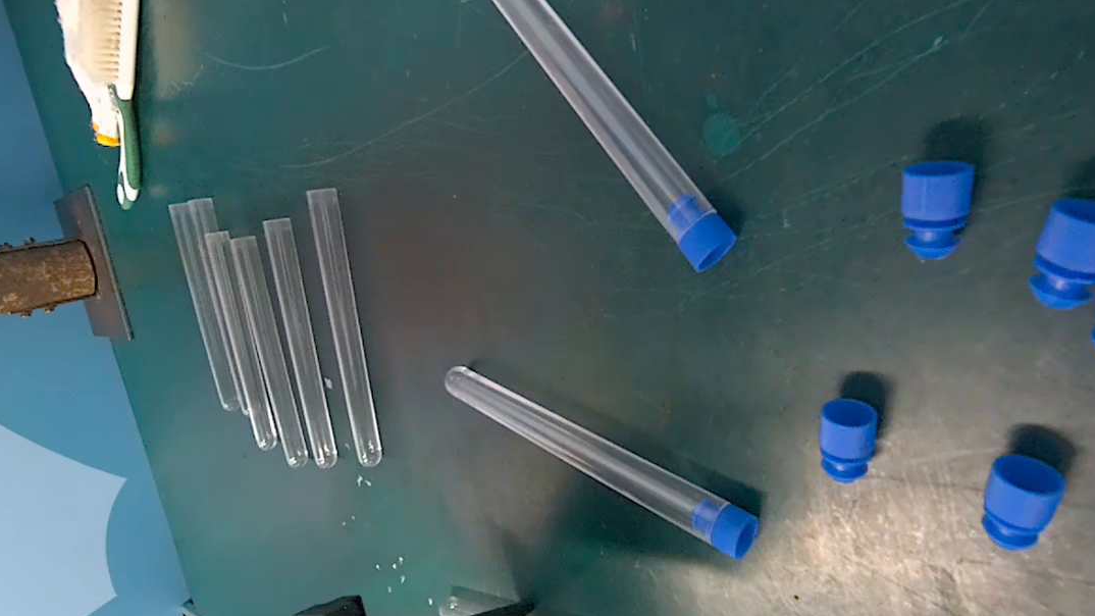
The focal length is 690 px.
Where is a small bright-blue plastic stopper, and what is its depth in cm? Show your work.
Position in the image: (1026, 484)
Opposite edges: (1008, 550), (1034, 458)
Size in the image = √((1034 − 1008)² + (550 − 458)²) = 96 px
Real size ≈ 2.3 cm
Distance = focal length × real size ÷ size in the image = 690 × 2.3 ÷ 96 = 16.5 cm
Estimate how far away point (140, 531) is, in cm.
80.5
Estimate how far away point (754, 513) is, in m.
0.238
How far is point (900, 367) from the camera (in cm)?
19.2
